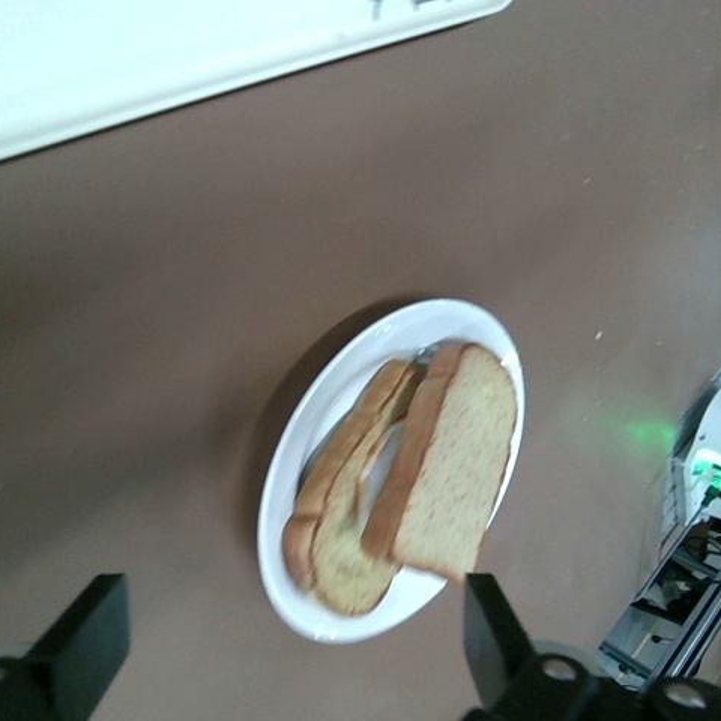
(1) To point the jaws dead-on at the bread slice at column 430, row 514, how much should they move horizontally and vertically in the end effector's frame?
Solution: 6 centimetres to the right; 3 centimetres down.
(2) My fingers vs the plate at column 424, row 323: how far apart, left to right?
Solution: 6 centimetres to the right.
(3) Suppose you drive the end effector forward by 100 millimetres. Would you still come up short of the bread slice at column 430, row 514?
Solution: Yep.
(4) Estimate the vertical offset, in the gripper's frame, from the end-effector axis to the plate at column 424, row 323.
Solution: 7 centimetres up.
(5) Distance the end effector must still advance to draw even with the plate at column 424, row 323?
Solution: About 18 centimetres.
